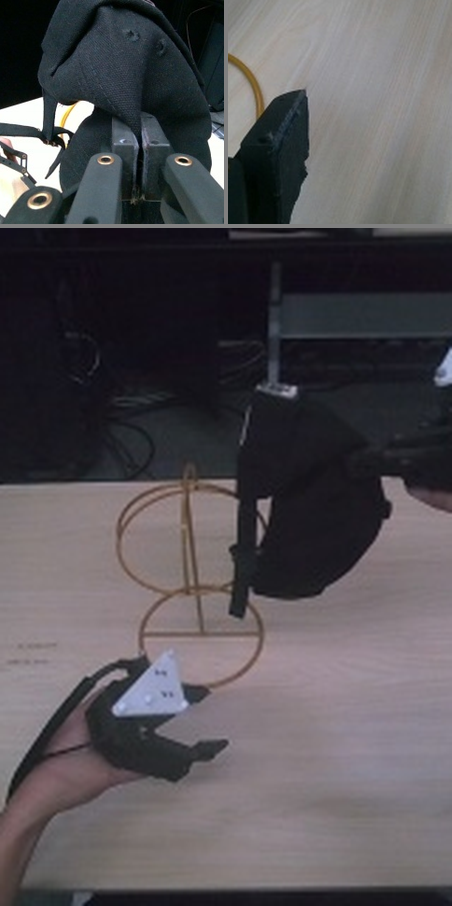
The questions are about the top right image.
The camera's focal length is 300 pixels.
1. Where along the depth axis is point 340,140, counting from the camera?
That's 20 cm.
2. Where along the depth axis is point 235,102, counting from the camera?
That's 22 cm.
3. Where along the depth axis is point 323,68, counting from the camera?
That's 23 cm.
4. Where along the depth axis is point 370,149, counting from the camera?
That's 19 cm.
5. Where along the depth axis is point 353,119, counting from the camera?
That's 20 cm.
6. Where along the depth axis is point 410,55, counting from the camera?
That's 22 cm.
